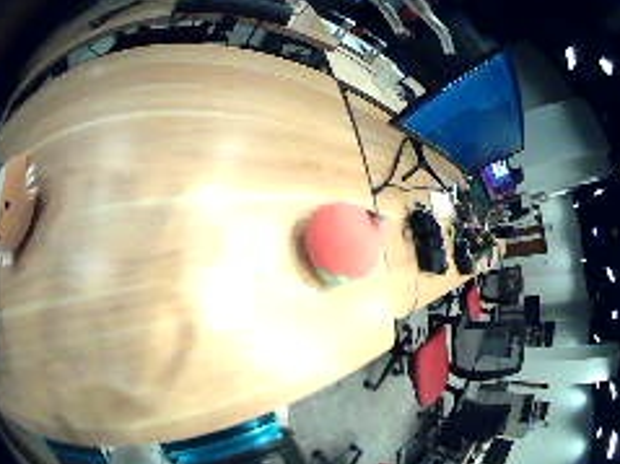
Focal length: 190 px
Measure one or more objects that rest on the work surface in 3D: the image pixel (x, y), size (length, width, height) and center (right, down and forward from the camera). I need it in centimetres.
1. red ball: [341, 239]; [9.9, 9.4, 9.5]; [3.6, 2.1, 28.3] cm

